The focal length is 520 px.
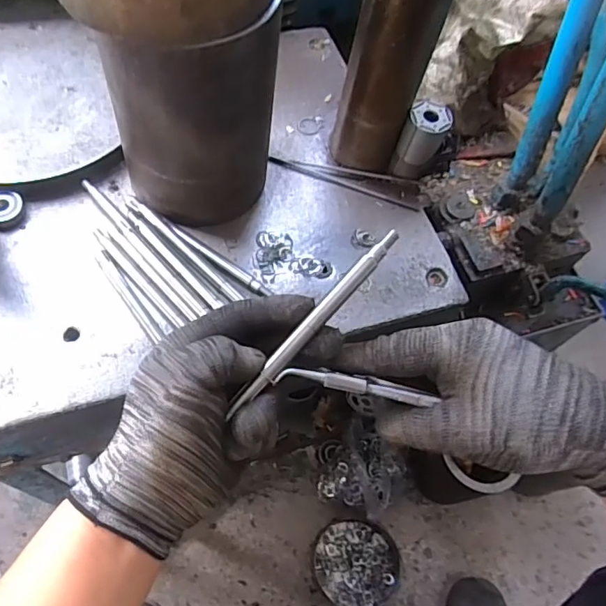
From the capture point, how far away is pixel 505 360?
29.6cm

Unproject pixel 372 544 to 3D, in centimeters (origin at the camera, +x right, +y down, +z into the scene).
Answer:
(10.2, 36.4, 77.3)

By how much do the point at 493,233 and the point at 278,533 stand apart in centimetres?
51.7

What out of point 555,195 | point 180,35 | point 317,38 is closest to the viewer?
point 180,35

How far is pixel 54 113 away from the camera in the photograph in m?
0.50

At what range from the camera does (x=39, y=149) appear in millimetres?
480

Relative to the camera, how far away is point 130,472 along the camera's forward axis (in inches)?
10.26

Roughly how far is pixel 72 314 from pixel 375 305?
261mm

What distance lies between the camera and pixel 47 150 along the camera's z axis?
48.0 centimetres

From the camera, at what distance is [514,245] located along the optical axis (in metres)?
0.63

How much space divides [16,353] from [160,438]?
220mm

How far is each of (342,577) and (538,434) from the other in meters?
0.57

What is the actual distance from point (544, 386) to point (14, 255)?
16.75 inches

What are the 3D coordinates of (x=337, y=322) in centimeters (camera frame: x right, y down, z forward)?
(2.8, 1.8, 45.8)

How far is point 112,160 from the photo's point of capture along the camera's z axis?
498mm

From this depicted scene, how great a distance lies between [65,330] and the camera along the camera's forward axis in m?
0.42

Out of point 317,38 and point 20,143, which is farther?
point 317,38

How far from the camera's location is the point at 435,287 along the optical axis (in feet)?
1.60

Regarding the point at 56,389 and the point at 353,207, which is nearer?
the point at 56,389

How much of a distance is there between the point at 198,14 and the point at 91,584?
1.051ft

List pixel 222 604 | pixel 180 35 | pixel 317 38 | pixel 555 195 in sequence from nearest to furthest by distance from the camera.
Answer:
pixel 180 35 < pixel 555 195 < pixel 317 38 < pixel 222 604

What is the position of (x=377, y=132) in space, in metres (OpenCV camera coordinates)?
(0.066, -0.154, 0.498)

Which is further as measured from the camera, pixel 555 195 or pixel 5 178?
pixel 555 195
